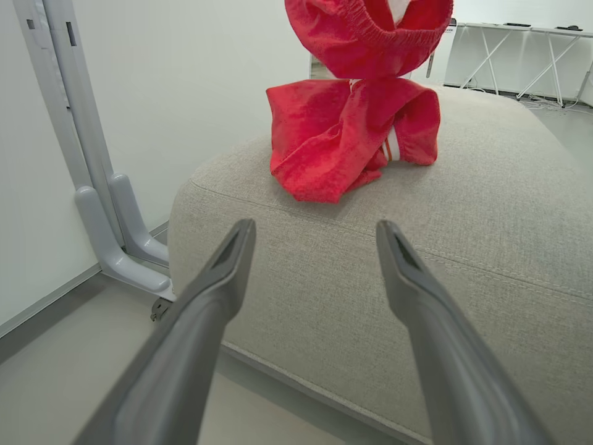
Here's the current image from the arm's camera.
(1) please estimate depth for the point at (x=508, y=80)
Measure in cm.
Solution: 300.9
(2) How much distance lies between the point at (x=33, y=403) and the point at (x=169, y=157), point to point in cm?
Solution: 50.9
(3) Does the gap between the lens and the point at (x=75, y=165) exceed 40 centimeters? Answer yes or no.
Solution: Yes.
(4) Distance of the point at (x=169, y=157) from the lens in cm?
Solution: 71.3
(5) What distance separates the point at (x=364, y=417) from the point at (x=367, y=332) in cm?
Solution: 15.7
